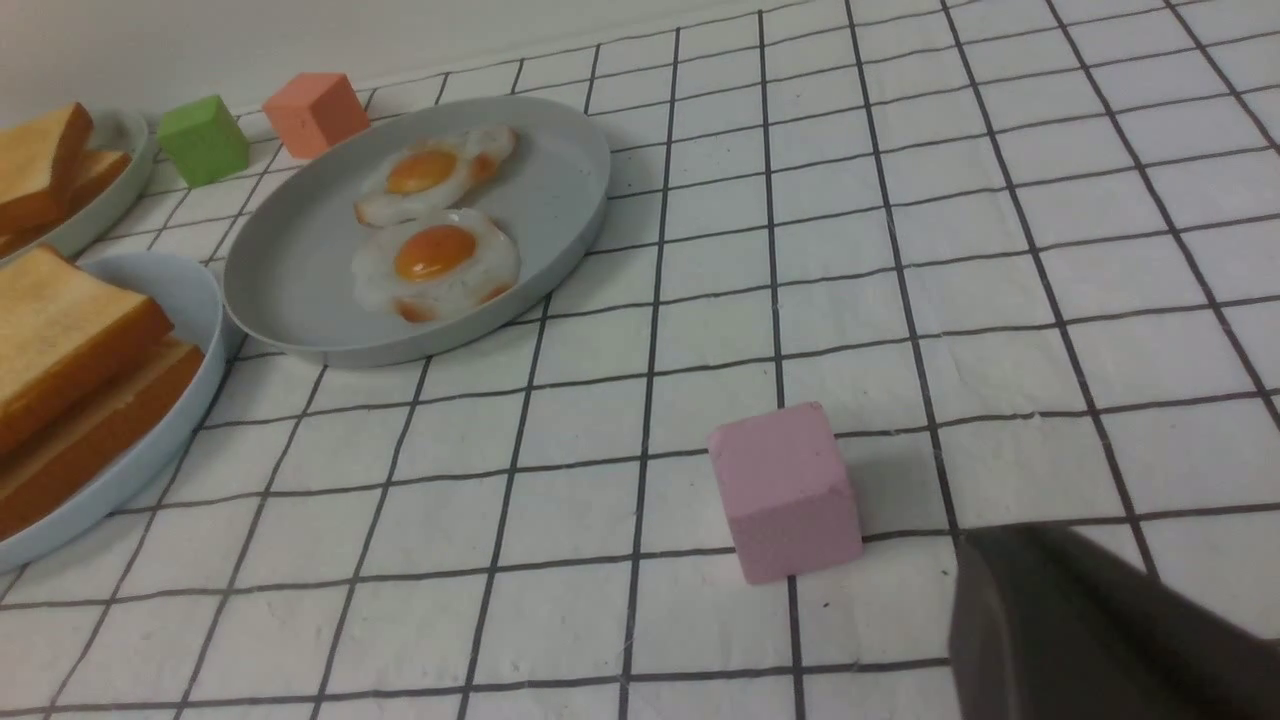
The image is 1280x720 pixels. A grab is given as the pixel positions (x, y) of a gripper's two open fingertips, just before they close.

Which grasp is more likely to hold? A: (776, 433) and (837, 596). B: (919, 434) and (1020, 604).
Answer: A

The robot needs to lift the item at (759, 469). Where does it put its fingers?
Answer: [[694, 537], [880, 485]]

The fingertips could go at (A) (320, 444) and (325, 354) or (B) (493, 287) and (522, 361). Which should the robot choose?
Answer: B

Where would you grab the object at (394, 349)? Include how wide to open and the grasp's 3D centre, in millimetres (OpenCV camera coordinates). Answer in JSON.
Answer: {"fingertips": [[480, 293], [503, 371]], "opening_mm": 53, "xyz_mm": [-69, -19, 370]}

